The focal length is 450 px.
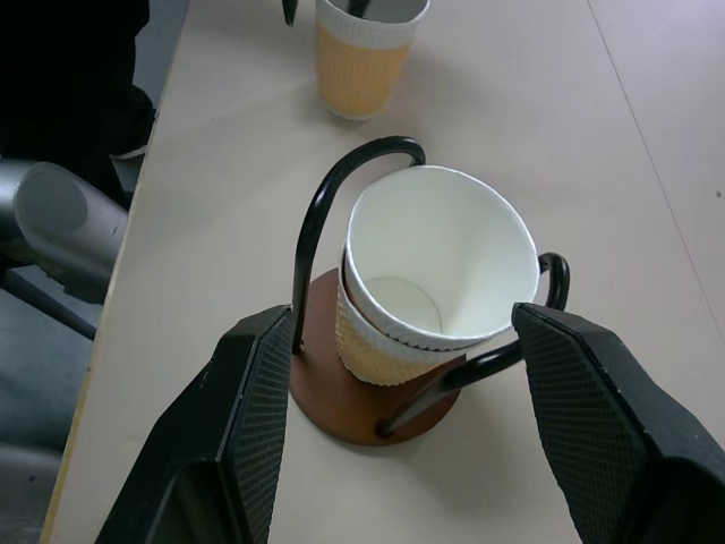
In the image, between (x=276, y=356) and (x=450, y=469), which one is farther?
(x=450, y=469)

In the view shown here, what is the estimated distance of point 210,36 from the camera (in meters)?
0.347

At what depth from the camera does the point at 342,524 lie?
0.215m

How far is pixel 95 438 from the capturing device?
0.693 ft

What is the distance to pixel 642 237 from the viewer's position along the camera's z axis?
1.092 ft

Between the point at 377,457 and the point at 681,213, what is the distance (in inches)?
12.16

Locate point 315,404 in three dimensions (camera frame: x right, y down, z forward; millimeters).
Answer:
(-21, 69, 232)

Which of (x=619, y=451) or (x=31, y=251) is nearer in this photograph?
(x=619, y=451)

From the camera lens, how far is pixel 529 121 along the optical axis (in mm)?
368

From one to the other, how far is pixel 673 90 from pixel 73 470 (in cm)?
55.8

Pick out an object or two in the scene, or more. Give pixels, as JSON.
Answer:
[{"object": "wire cup holder", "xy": [339, 408]}]

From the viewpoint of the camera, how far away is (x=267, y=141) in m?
0.312

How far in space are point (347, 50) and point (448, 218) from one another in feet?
0.457

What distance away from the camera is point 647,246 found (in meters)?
0.329

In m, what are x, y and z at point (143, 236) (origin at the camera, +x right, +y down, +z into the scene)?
(-0.126, -0.021, 0.263)

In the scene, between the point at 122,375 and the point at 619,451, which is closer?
the point at 619,451

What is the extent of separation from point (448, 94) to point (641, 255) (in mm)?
192

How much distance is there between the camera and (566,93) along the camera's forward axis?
0.395m
